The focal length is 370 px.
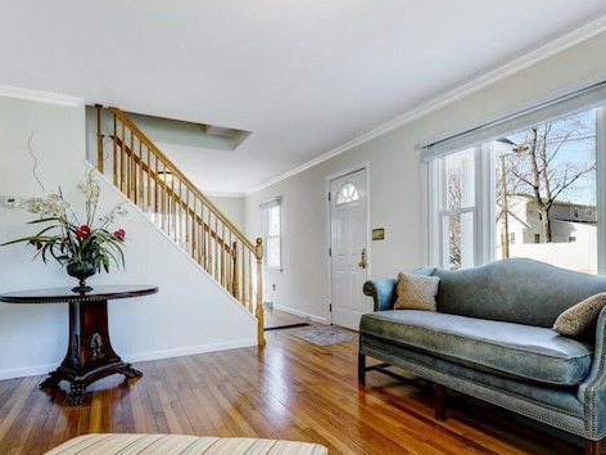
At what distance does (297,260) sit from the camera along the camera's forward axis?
20.5ft

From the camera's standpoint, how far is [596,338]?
5.00 ft

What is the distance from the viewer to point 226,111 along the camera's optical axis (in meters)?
3.80

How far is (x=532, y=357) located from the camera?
165 cm

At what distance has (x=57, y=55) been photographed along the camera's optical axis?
2831 mm

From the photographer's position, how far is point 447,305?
2.88 meters

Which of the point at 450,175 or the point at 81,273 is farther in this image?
the point at 450,175

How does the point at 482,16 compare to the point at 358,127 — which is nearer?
the point at 482,16

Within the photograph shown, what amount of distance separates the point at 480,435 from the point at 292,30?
104 inches

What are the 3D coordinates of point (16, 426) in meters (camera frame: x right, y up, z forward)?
(-1.69, -1.18, 2.33)

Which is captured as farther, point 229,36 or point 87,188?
point 87,188

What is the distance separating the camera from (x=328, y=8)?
7.21 ft

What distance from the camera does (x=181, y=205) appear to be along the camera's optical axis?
4.05 m

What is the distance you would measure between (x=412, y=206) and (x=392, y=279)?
0.98 meters

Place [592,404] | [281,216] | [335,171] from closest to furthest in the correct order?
[592,404] < [335,171] < [281,216]

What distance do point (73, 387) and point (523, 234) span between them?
348 centimetres

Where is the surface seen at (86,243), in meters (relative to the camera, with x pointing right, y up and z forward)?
(-1.63, -0.13, 2.99)

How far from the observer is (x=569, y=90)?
2.36m

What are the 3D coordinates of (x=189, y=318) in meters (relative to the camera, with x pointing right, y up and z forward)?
(-1.14, -0.93, 3.90)

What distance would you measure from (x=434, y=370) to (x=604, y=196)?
1539 millimetres

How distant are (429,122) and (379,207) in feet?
3.63

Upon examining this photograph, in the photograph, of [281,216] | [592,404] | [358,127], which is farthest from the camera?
[281,216]

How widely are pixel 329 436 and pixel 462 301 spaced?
1442 mm
